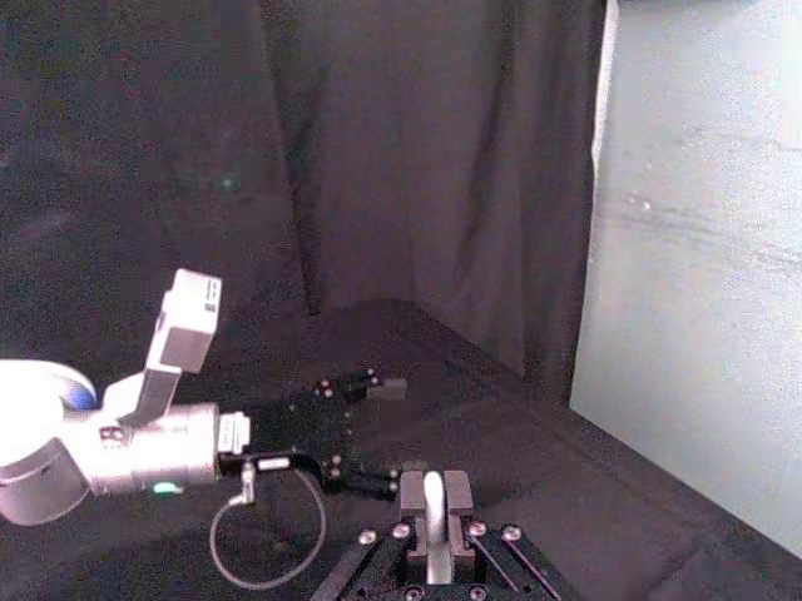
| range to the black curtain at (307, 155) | 74.3 centimeters |
